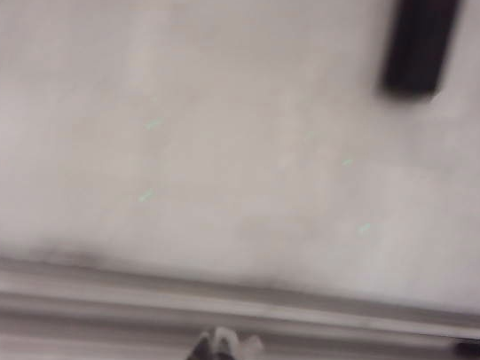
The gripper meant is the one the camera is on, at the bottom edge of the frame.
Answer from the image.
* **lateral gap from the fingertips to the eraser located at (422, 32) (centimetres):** right 16.6
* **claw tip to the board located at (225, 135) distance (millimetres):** 292
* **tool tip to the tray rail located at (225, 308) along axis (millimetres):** 261
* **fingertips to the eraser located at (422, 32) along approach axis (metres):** 0.335
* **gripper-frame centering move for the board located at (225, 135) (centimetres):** left 1.6 / down 5.8
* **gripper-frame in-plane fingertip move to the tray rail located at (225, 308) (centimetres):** left 2.0 / down 25.1
